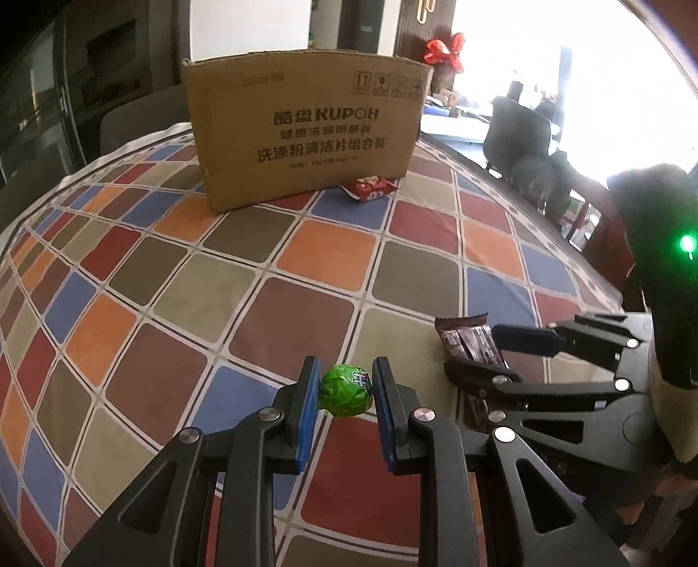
Estimate the camera's range to the surface at (533, 320). Roughly is fine.
Answer: 19 cm
How far into the scene is the surface at (339, 94), counting from the camera? Roughly is fine.
Answer: 18 cm
Note to self: check how much farther the surface at (550, 294) is from the camera than the surface at (129, 365). Roughly is fine.
Answer: 7 cm
Give me the depth of the surface at (547, 310). Roughly is fine.
Answer: 20 cm
Give an estimate of the distance between the surface at (547, 310) and the surface at (129, 365). Roughly is fine.
Answer: 34 cm
Report the depth value at the surface at (255, 360). Roughly is fine.
Answer: 15 cm
